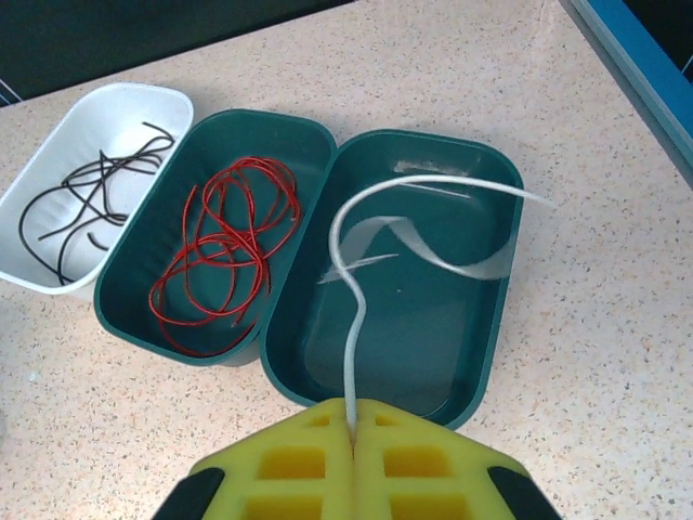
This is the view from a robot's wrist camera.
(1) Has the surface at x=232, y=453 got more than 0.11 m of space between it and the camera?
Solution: Nope.
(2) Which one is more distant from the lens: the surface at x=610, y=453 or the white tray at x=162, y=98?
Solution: The white tray at x=162, y=98.
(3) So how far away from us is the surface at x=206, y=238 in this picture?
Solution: ~0.435 m.
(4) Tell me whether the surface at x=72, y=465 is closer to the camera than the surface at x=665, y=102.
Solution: Yep.
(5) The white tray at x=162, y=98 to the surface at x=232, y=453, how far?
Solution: ~0.491 m.
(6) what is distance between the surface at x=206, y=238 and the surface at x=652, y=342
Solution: ~0.408 m.
